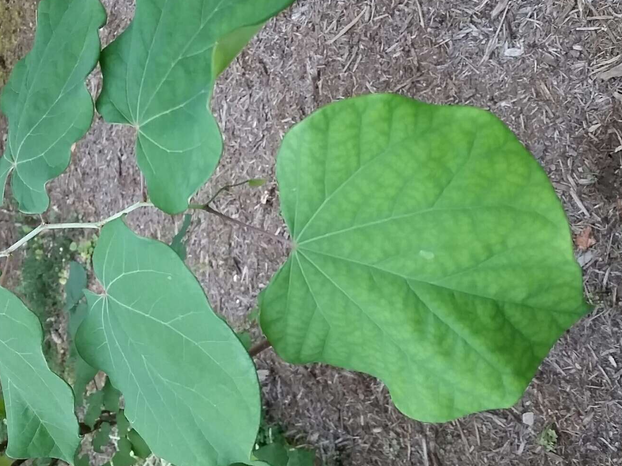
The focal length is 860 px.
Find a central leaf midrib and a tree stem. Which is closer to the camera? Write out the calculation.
Central leaf midrib: pixel (419, 279), depth: about 29.5 cm
Tree stem: pixel (17, 246), depth: about 35.4 cm
Compare the depths: 29.5 < 35.4
Closer: central leaf midrib
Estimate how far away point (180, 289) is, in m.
0.295
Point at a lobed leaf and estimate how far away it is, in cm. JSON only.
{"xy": [421, 253], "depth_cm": 29.1}
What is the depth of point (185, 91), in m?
0.309
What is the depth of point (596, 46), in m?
0.473
